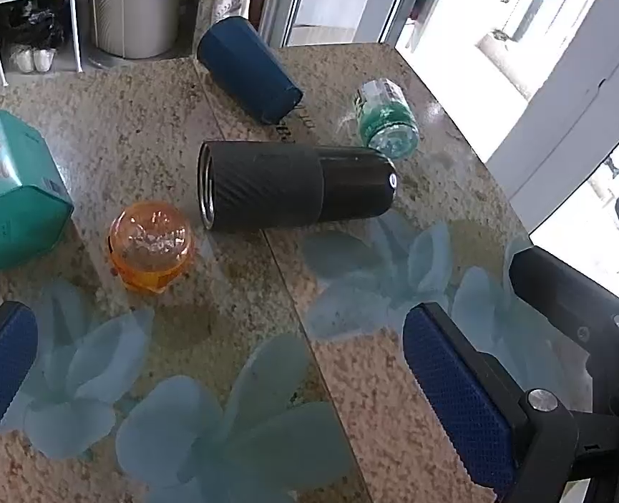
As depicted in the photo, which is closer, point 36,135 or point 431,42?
point 36,135

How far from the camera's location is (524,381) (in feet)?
1.360

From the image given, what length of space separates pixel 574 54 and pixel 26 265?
0.820 meters

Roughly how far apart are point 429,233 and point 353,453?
0.796ft

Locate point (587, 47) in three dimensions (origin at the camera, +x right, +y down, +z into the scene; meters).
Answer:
(0.480, -0.302, 0.566)

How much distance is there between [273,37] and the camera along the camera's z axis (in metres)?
1.582

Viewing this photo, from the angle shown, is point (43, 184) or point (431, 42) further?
point (431, 42)

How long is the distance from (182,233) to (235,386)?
5.04 inches

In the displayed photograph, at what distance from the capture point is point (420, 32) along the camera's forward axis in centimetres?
167.6

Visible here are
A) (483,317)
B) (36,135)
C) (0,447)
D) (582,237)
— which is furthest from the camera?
(582,237)

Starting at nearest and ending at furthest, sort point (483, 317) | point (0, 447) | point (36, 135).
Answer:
point (0, 447) → point (36, 135) → point (483, 317)

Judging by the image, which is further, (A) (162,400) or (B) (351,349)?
(B) (351,349)

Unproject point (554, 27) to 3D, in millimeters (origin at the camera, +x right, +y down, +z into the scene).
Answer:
(1433, -1138, 1945)

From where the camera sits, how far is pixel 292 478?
0.314m

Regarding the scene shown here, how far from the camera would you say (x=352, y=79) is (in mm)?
559

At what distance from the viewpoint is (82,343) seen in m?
0.311

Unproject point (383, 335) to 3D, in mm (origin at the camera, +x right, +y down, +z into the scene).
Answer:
(69, 77, 396)

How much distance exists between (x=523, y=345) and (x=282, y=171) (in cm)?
32.2

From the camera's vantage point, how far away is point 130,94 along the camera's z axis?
0.442 metres

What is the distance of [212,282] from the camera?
37.1 cm

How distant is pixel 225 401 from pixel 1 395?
26.0 cm

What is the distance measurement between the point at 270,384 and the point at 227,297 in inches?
3.27

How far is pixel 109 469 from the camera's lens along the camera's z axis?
275mm
